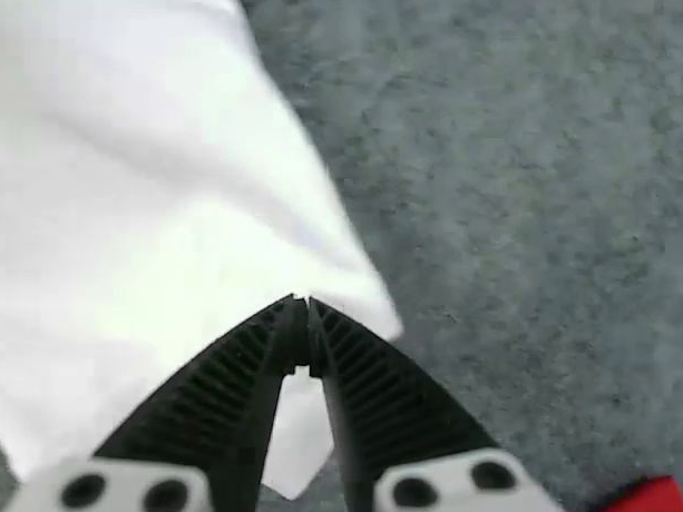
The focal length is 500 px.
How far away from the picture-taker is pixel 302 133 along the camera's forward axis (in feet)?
0.554

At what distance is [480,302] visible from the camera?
0.639 feet

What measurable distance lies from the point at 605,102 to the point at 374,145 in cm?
8.3

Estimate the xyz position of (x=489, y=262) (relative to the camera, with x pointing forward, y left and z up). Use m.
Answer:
(0.190, -0.056, -0.002)

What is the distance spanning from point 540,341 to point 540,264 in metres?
0.032

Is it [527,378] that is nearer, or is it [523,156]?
[523,156]

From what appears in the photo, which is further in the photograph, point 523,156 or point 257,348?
point 523,156

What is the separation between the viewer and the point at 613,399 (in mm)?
215

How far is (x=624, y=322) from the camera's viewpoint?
0.672 ft

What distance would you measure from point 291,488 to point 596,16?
206 millimetres

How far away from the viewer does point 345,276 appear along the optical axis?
184 mm

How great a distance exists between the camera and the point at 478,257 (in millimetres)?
189

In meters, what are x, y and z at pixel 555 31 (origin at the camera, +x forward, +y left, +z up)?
(0.169, -0.072, 0.075)

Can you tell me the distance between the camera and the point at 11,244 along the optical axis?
0.169 m

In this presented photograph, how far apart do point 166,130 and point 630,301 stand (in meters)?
0.185

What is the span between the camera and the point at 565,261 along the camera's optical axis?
19.4 centimetres

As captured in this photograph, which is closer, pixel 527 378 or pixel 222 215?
pixel 222 215

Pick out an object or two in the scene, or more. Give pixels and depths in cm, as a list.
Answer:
- white shirt (123, 207): 17.0 cm
